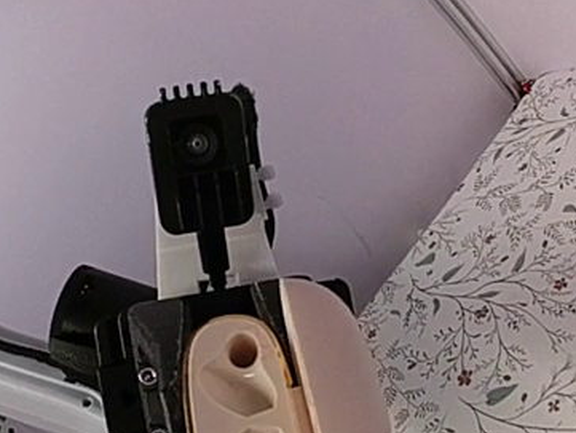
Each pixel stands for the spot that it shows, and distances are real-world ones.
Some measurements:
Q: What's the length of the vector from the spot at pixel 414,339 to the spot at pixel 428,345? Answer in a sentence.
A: A straight line from the spot at pixel 414,339 to the spot at pixel 428,345 would be 2.9 cm long.
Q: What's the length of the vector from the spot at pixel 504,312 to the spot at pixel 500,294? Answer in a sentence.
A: A straight line from the spot at pixel 504,312 to the spot at pixel 500,294 would be 2.8 cm long.
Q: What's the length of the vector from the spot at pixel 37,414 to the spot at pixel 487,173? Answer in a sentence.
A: A straight line from the spot at pixel 37,414 to the spot at pixel 487,173 would be 59.8 cm long.
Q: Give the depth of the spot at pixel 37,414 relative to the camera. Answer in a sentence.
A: The z-distance from the camera to the spot at pixel 37,414 is 31.4 cm.
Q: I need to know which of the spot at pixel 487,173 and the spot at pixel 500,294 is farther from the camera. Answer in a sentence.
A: Of the two, the spot at pixel 487,173 and the spot at pixel 500,294, the farther is the spot at pixel 487,173.
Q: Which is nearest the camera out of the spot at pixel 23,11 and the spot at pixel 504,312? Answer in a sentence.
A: Of the spot at pixel 23,11 and the spot at pixel 504,312, the shallower in depth is the spot at pixel 504,312.
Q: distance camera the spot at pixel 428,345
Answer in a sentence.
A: Measured from the camera, the spot at pixel 428,345 is 55.0 cm away.
